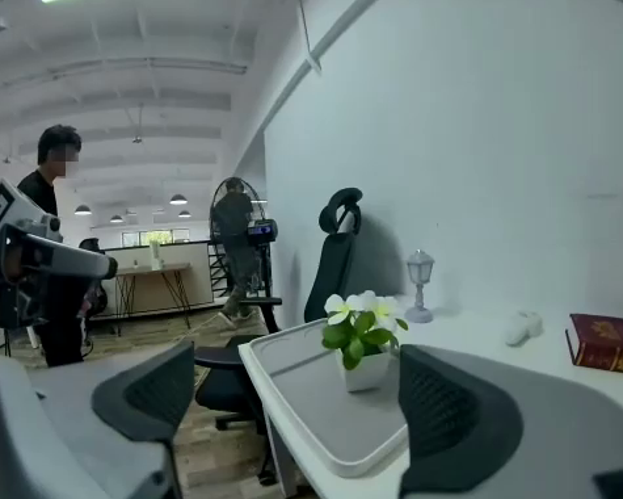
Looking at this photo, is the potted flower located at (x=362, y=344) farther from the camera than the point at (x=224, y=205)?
no
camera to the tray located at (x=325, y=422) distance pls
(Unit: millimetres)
Looks like 202 millimetres.
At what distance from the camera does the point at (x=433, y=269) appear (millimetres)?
It's roughly 608 millimetres from the lens.
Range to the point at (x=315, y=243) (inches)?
48 inches or so.
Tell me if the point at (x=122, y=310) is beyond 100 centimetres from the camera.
yes
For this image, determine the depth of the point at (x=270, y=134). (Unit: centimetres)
171 centimetres or so.
